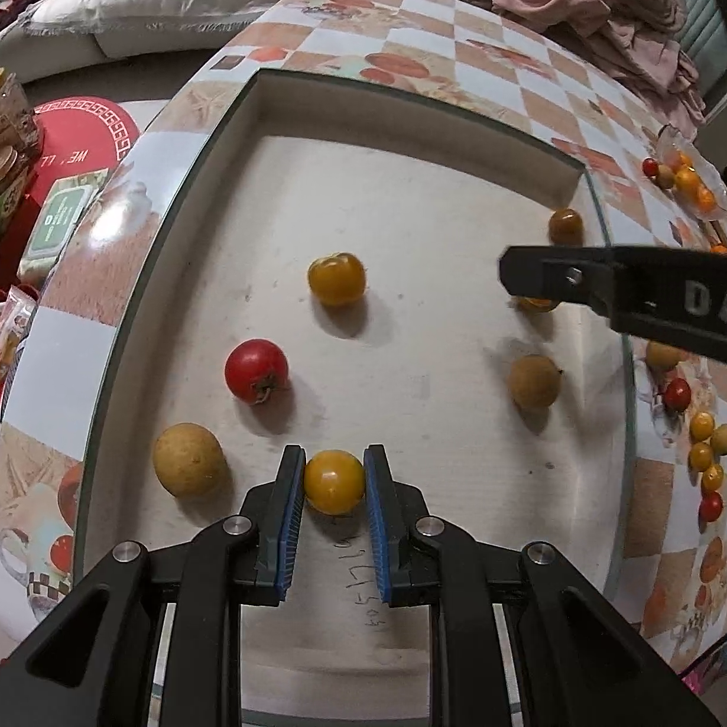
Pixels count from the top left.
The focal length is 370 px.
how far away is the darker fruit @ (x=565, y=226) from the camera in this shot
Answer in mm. About 167 mm.
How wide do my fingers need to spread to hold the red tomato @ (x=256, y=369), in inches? It measures about 0.9 in.
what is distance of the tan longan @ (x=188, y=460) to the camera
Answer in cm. Depth: 10.7 cm.
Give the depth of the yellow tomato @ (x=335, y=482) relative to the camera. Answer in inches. About 4.2 in from the camera.
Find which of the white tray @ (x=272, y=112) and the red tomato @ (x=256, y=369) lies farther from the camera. The white tray lies farther out.
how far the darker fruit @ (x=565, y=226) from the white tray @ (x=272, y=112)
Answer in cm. roughly 18.3 cm
